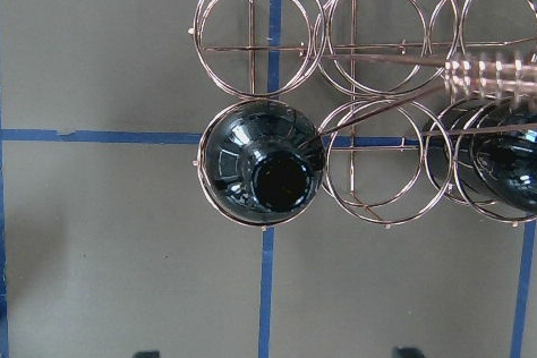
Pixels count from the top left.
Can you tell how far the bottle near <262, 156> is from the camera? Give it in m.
roughly 0.214 m
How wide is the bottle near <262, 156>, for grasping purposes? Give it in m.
roughly 0.076 m
